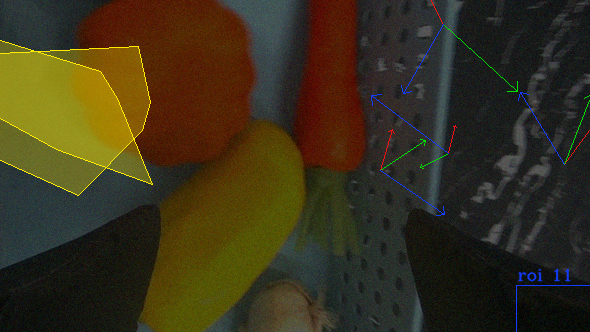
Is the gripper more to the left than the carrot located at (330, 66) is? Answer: Yes.
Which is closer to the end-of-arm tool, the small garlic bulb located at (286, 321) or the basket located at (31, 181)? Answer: The small garlic bulb.
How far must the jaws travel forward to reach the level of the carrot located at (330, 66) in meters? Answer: 0.109 meters.
